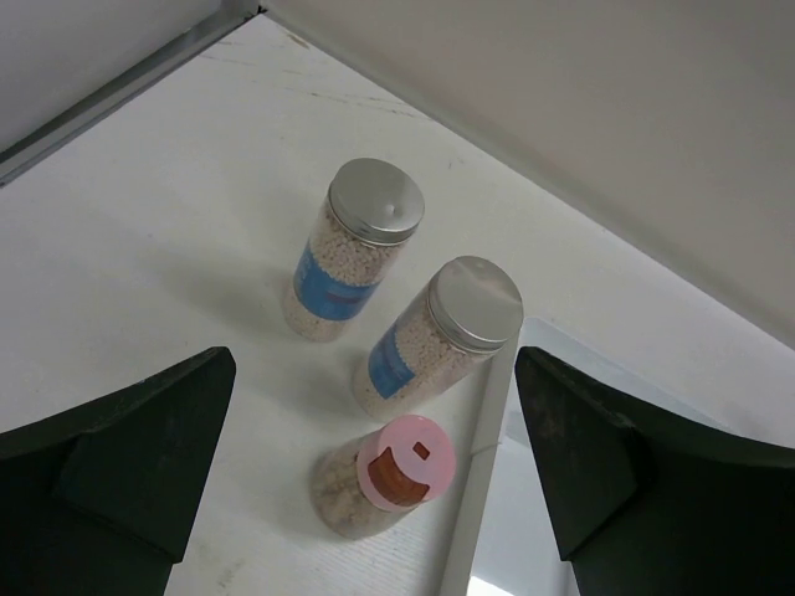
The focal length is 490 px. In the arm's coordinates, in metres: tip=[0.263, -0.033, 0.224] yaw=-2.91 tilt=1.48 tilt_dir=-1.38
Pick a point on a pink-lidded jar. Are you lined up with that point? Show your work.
Pink-lidded jar: pixel (381, 474)
Going straight down, the gripper lands at: (250, 499)
Error right in the picture ≈ 0.052 m
Error up in the picture ≈ -0.002 m
Picture right, in the arm's axes = (cos(yaw), sin(yaw)) = (cos(-2.91), sin(-2.91)) = (-0.973, -0.230)
Picture up, in the arm's axes = (-sin(yaw), cos(yaw)) = (0.230, -0.973)
Move = error right × picture right + error up × picture up = 0.052 × (-0.973, -0.230) + (-0.002) × (0.230, -0.973) = (-0.051, -0.010) m
New position = tip + move = (0.263, -0.033) + (-0.051, -0.010) = (0.212, -0.043) m
Length of the move = √((-0.051)² + (-0.010)²) = 0.052 m
Lined up (within 0.02 m)? 0.052 ≥ 0.02, so no
